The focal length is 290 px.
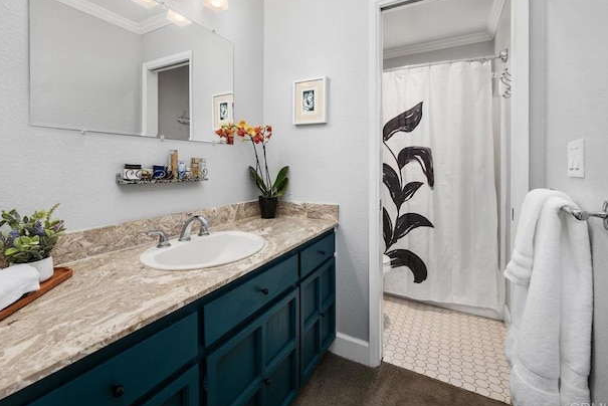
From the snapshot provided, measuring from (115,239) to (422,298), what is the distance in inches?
92.7

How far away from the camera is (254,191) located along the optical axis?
2015mm

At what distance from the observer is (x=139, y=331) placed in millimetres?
680

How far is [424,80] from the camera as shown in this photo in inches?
96.4

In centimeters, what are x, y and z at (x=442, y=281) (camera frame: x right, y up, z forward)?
(116, -66, 247)

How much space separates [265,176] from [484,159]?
1.71 metres

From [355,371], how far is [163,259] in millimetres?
1261

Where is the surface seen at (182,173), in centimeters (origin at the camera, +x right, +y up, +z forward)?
(-60, 15, 144)

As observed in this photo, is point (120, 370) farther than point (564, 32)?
No

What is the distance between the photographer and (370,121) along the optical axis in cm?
170

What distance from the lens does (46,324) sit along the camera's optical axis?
64 cm

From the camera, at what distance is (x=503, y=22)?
7.13 ft

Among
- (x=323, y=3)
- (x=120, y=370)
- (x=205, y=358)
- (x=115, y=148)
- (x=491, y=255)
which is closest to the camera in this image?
(x=120, y=370)

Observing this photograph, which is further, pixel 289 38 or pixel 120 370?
pixel 289 38

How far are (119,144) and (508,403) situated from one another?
2199 millimetres

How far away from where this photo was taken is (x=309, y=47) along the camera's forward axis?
6.12 feet

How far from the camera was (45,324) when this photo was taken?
2.10 feet

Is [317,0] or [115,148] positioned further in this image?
[317,0]

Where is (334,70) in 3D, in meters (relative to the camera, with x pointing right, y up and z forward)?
(0.18, 0.81, 1.79)

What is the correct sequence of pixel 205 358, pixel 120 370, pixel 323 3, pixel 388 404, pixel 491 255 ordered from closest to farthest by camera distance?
1. pixel 120 370
2. pixel 205 358
3. pixel 388 404
4. pixel 323 3
5. pixel 491 255

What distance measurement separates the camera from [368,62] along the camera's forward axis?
169 cm

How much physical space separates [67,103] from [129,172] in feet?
1.03

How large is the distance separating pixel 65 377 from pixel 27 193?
72cm
